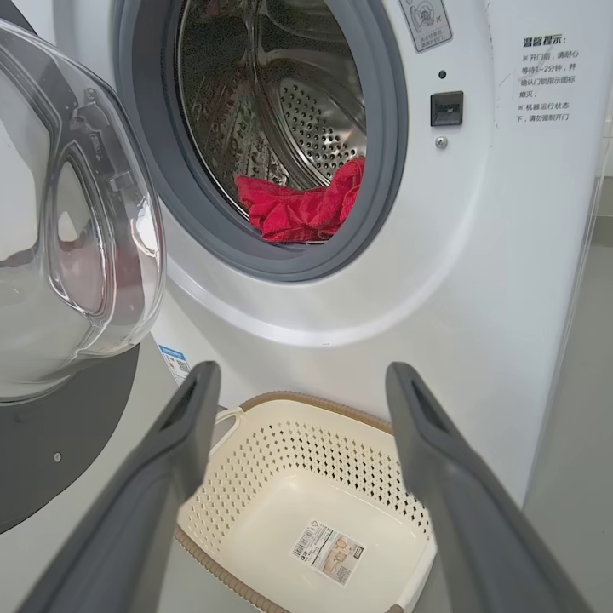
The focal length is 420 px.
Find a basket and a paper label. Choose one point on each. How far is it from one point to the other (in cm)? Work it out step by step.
Basket: at (302, 520), depth ≈ 57.8 cm
Paper label: at (325, 550), depth ≈ 53.6 cm
Offset in the image plane ≈ 3.5 cm
Depth offset = 57.8 - 53.6 = 4.2 cm
Distance = sqrt(offset in the image plane^2 + depth offset^2) = sqrt(3.5^2 + 4.2^2) = 5.5 cm
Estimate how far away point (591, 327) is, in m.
0.764
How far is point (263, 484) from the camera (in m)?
0.619
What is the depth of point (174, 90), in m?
0.503
